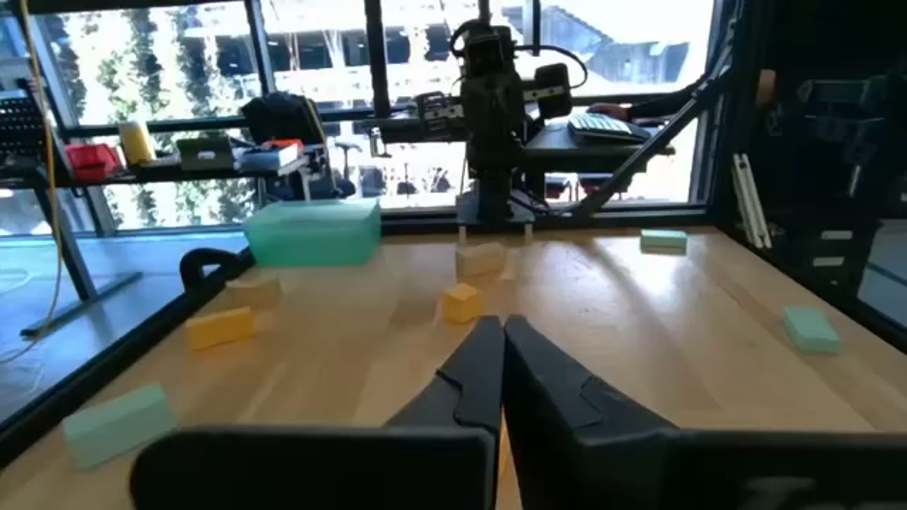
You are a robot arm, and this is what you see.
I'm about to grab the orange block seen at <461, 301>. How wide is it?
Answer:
Approximately 4.3 cm
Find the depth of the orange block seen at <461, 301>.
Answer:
Approximately 48.0 cm
